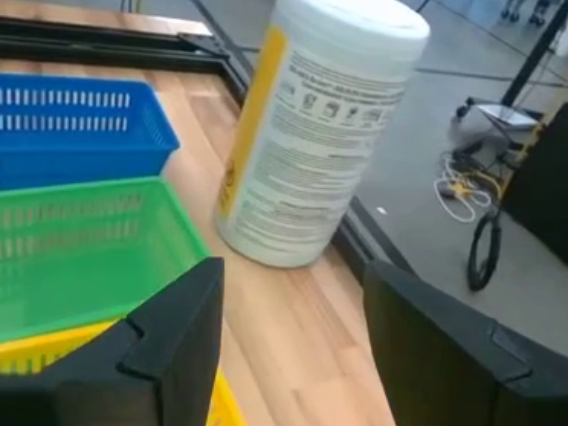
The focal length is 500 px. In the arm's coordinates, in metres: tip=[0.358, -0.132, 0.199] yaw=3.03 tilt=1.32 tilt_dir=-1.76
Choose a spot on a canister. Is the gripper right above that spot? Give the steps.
Canister: at (321, 121)
Spot straight below the gripper: below the image
Gap right in the image ≈ 0.052 m
Gap up in the image ≈ 0.221 m
Image right, in the arm's axes = (cos(yaw), sin(yaw)) = (cos(3.03), sin(3.03)) = (-0.994, 0.111)
Image up, in the arm's axes = (-sin(yaw), cos(yaw)) = (-0.111, -0.994)
Move = gap right × image right + gap up × image up = 0.052 × (-0.994, 0.111) + 0.221 × (-0.111, -0.994) = (-0.076, -0.214) m
Target = tip + move = (0.358, -0.132) + (-0.076, -0.214) = (0.282, -0.346) m
Distance to move = √((-0.076)² + (-0.214)²) = 0.227 m
Lined up (within 0.02 m)? 0.227 ≥ 0.02, so no
